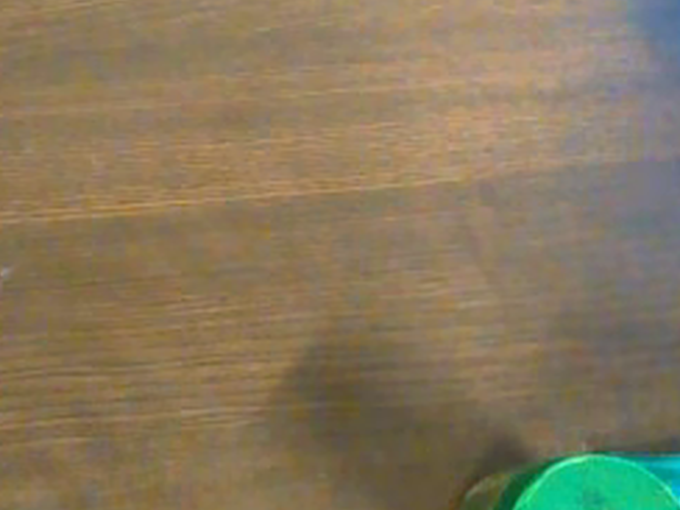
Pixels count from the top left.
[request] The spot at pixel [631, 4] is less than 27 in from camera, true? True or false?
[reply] True.
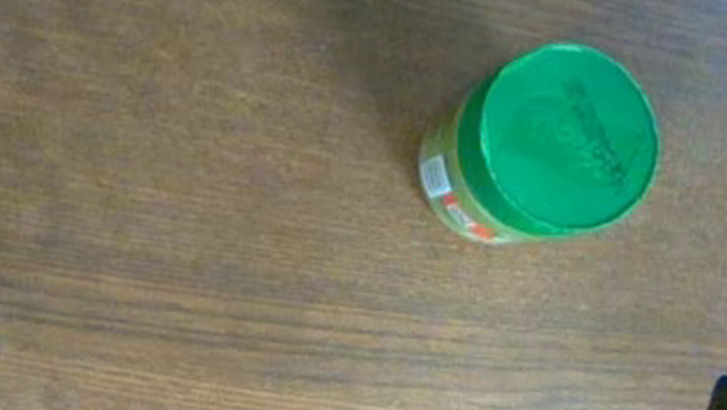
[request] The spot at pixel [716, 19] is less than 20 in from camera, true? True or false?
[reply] True.
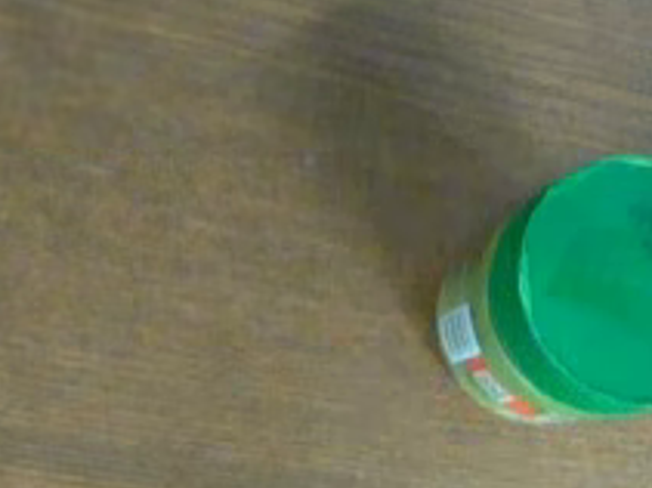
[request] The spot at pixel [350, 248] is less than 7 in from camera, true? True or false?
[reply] False.
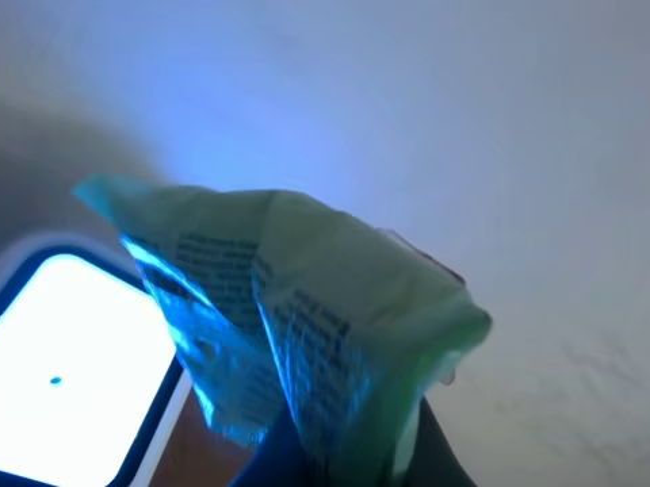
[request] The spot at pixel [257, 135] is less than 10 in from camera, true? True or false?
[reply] True.
